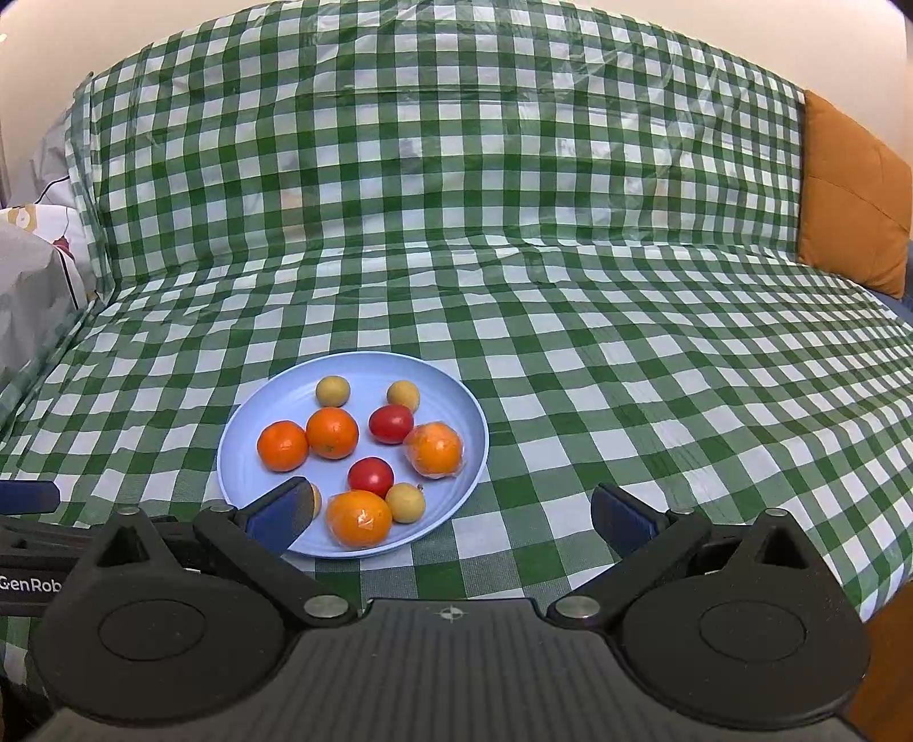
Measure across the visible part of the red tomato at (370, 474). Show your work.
Real size ~ 3.0 cm
Endpoints: (349, 469), (393, 481)
Size in pixels = sqrt((393 - 349)**2 + (481 - 469)**2) = 46 px
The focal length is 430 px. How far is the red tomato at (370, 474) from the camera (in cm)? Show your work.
Depth = focal length * real size / size in pixels = 430 * 3.0 / 46 = 28.0 cm
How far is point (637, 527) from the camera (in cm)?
9.8
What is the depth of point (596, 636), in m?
0.05
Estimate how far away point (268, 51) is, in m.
0.45
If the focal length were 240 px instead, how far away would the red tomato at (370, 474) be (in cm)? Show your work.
Depth = focal length * real size / size in pixels = 240 * 3.0 / 46 = 15.7 cm
